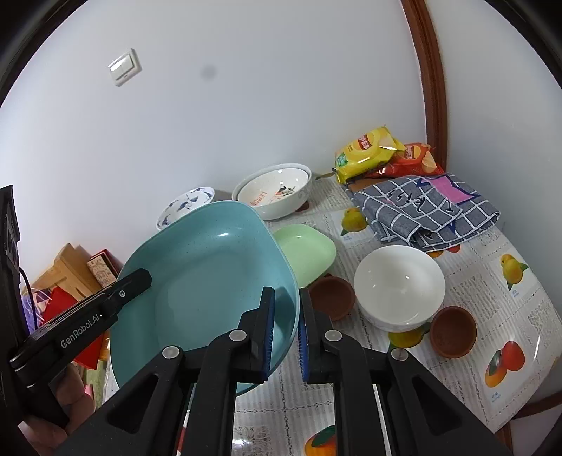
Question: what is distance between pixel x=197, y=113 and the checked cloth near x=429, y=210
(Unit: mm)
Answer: 580

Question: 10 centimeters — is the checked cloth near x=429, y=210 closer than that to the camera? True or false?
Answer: false

